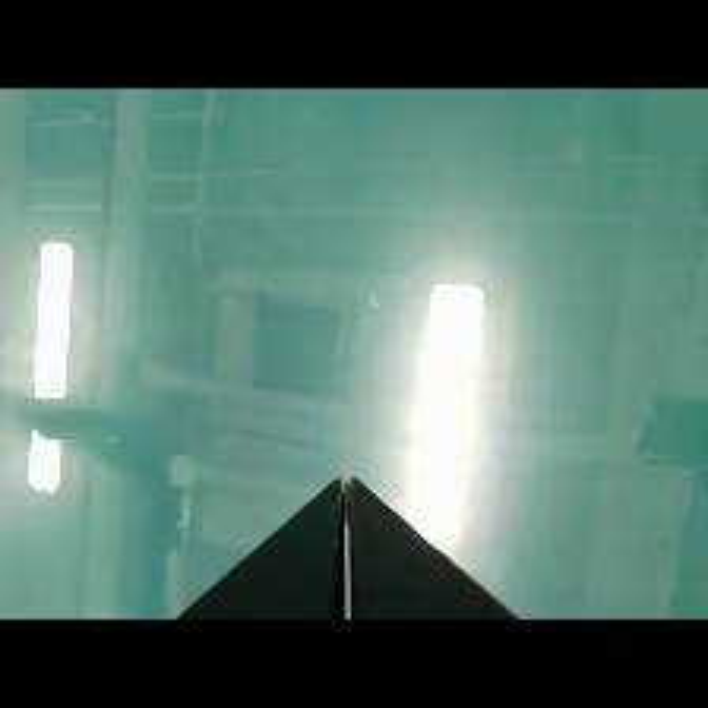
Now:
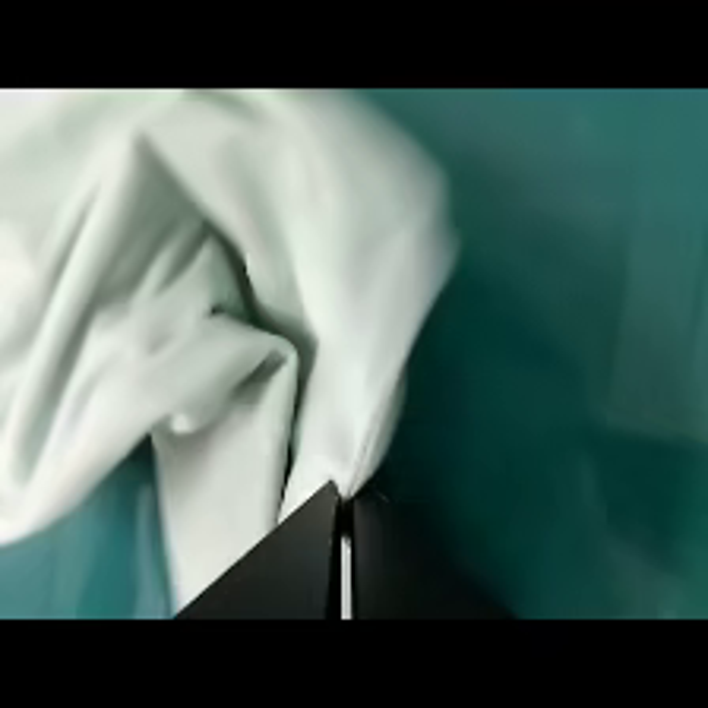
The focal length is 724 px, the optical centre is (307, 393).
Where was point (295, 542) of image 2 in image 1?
on the gripper
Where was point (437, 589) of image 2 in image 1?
on the gripper
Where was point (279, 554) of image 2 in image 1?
on the gripper
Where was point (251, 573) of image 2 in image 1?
on the gripper
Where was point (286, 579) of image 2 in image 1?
on the gripper
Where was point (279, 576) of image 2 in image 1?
on the gripper
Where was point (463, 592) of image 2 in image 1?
on the gripper
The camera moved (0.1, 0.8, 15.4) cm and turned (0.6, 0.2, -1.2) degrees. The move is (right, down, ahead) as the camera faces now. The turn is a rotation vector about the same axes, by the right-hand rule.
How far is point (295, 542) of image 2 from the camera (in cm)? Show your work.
In image 1: it moves with the camera, so can't triangulate
Depth by eye ~ 13.2 cm
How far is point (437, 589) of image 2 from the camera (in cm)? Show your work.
In image 1: it moves with the camera, so can't triangulate
Depth by eye ~ 11.4 cm
